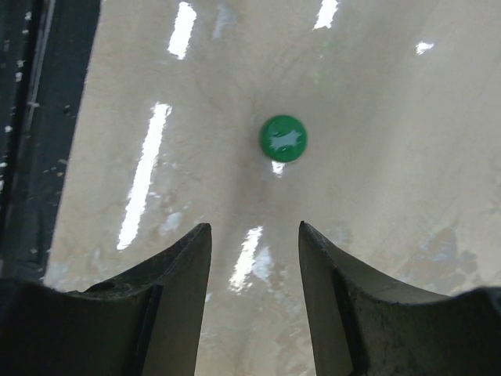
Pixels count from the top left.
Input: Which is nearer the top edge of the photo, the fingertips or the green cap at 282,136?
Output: The green cap at 282,136.
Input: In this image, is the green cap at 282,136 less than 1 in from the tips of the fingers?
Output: No.
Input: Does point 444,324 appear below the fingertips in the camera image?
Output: Yes.
